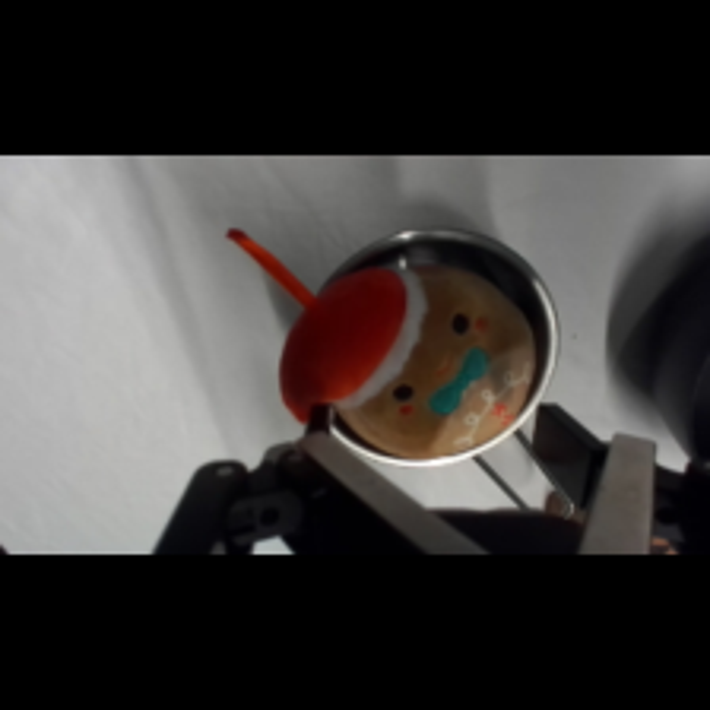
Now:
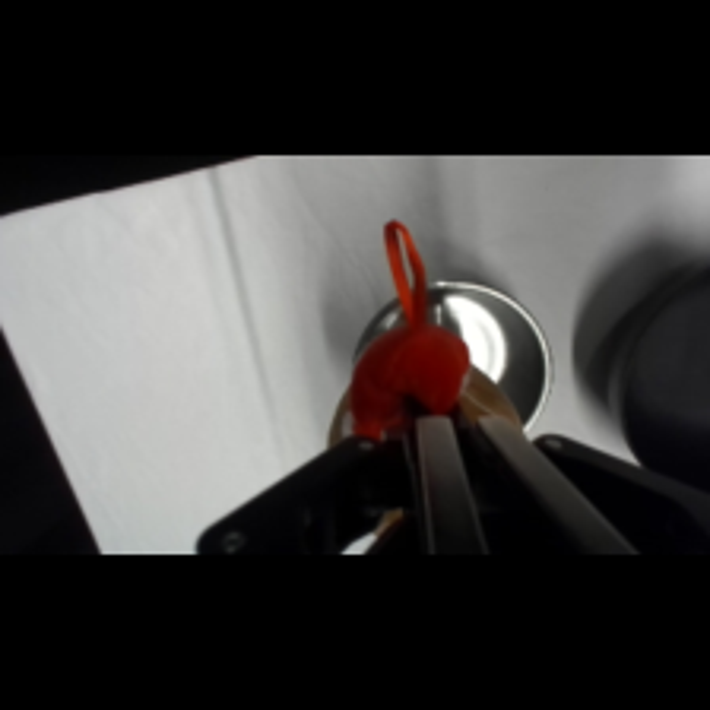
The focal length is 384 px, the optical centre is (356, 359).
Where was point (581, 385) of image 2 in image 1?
[614, 371]
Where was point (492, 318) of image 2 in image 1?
moved
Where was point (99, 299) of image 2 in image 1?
out of view
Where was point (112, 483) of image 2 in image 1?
[54, 531]
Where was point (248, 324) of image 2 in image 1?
[202, 331]
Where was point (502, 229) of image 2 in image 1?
[532, 187]
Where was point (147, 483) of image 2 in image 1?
[100, 527]
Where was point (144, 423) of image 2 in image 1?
[81, 461]
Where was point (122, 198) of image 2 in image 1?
out of view
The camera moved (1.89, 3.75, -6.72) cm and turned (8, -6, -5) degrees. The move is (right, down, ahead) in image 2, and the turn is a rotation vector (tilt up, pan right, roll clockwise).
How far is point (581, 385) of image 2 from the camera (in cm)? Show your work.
Same point in image 1: (614, 371)
Lens distortion: small
Corrected for the turn = (614, 371) rotated by (-8, 6, 5) degrees = (678, 455)
Disparity in x = 678 - 581 = 97 px
Pixels from centre = 678 - 356 = 322 px
Depth = (focal length · move right - pixels from centre · move ahead) / disparity = (384 · 1.89 - 322 · (-6.72)) / 97 = (725.76 - (-2163.84)) / 97 = 2889.6 / 97 = 29.8 cm
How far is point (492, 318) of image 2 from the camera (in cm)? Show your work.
Same point in image 1: it moved, so can't triangulate
Depth ≈ 28.0 cm
